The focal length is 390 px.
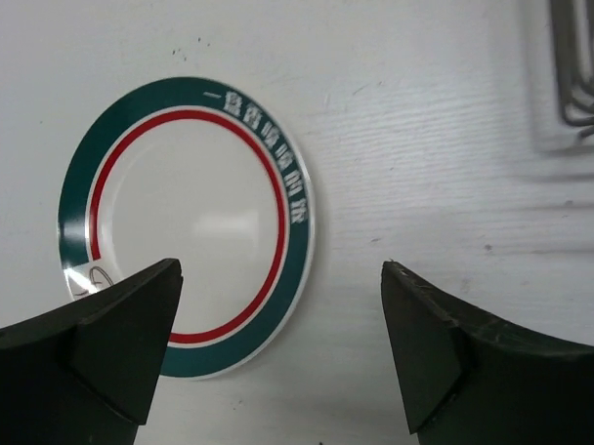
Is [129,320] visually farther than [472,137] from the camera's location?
No

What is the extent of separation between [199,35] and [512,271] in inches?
8.91

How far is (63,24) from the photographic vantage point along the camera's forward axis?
28.4cm

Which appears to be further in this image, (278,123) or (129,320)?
(278,123)

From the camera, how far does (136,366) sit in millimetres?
109

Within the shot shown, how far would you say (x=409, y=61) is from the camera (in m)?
0.20

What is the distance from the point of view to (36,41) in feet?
0.96

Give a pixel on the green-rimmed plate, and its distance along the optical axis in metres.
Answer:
(189,219), 0.239 metres

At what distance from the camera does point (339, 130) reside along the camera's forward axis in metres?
0.21

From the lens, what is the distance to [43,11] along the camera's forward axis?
0.957ft

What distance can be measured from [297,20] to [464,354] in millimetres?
208

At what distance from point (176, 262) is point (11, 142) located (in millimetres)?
246

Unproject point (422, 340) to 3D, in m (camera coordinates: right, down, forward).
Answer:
(0.033, 0.031, 0.101)

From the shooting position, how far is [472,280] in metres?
0.19

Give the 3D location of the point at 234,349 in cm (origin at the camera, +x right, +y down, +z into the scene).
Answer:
(-3.4, 7.0, 21.0)

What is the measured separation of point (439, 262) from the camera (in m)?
0.19

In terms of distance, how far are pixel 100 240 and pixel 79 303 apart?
18.2 cm

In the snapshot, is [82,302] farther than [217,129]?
No
